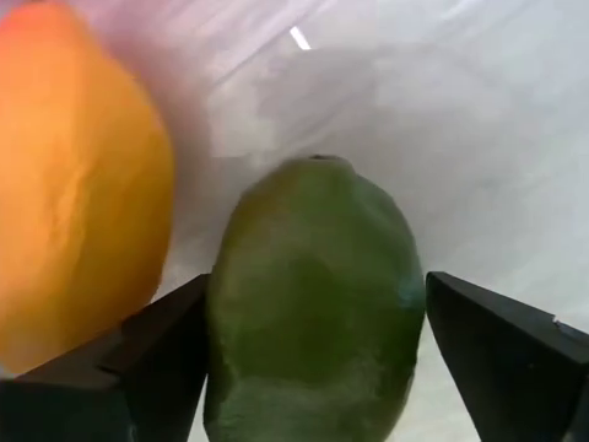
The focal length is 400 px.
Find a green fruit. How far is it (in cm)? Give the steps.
Location: (318, 292)
Edges: (209, 297), (424, 302)
Size in pixels = √((424 − 209)² + (302 − 297)²) = 215 px
Physical size ≈ 4.4 cm
Distance from the camera = focal length × physical size ÷ size in pixels = 400 × 4.4 ÷ 215 = 8.2 cm
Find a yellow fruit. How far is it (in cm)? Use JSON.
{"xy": [46, 86], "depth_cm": 7.0}
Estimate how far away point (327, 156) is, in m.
0.11
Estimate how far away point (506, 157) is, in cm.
10.3
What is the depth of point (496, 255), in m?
0.11
